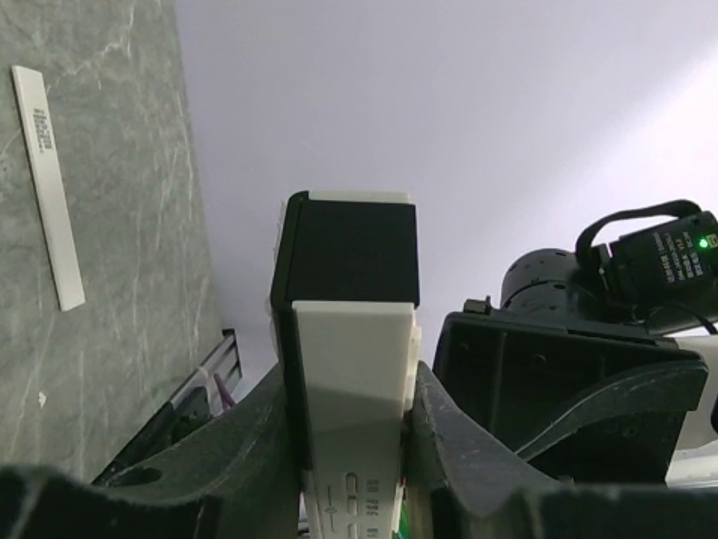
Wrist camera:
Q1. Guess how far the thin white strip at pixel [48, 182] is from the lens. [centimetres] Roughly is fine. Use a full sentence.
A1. The depth of the thin white strip at pixel [48, 182] is 38 centimetres.

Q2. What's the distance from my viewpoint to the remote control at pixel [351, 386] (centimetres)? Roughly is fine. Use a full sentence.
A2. From the viewpoint of this photo, the remote control at pixel [351, 386] is 10 centimetres away.

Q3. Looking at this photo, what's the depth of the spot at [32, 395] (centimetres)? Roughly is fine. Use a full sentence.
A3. The depth of the spot at [32, 395] is 34 centimetres.

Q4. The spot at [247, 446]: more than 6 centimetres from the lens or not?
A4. Yes.

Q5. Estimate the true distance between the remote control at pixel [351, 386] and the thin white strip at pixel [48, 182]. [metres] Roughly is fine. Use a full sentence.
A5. The Euclidean distance from the remote control at pixel [351, 386] to the thin white strip at pixel [48, 182] measures 0.35 metres.

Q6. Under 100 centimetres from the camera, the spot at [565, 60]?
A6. Yes.

